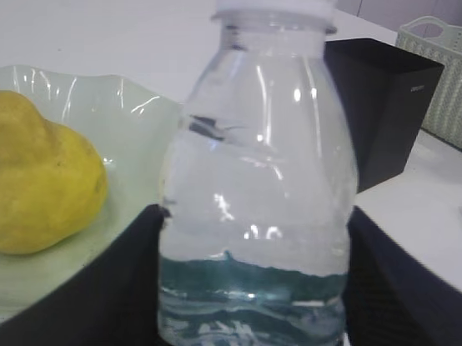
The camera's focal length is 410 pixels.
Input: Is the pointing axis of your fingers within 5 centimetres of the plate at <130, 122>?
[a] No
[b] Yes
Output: a
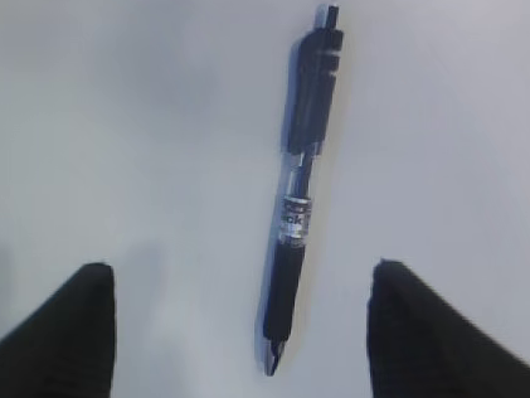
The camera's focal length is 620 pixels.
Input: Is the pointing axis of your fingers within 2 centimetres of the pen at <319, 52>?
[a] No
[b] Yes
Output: a
